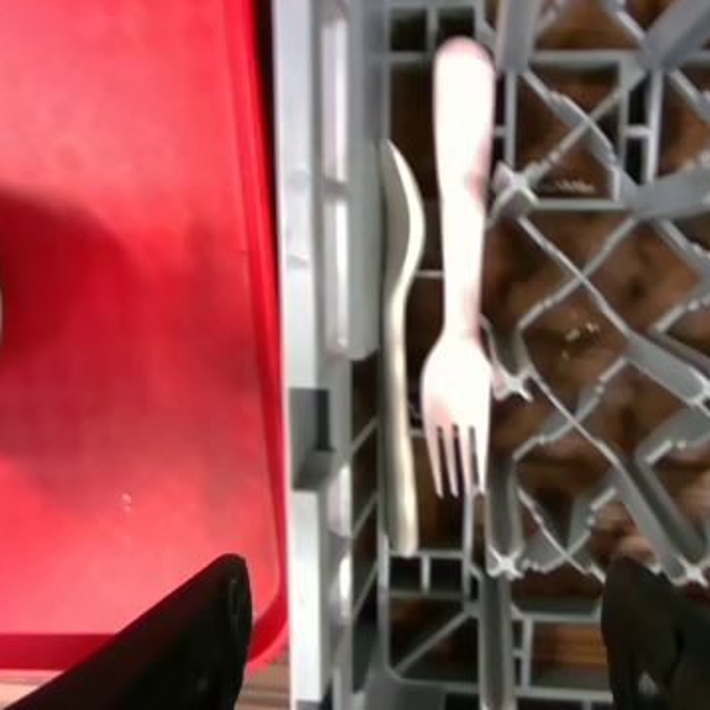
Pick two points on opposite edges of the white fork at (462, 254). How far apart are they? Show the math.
True span ≈ 15.8 cm
Endpoints: (452, 493), (471, 41)
Span in pixels = √((471 - 452)² + (493 - 41)²) = 452 px
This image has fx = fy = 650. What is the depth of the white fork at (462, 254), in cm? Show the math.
Distance = focal length × true span / span in pixels = 650 × 15.8 / 452 = 22.7 cm
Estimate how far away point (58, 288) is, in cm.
27.8
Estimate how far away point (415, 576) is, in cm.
27.1
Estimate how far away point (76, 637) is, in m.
0.304
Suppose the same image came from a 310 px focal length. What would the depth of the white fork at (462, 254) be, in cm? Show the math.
Distance = focal length × true span / span in pixels = 310 × 15.8 / 452 = 10.8 cm
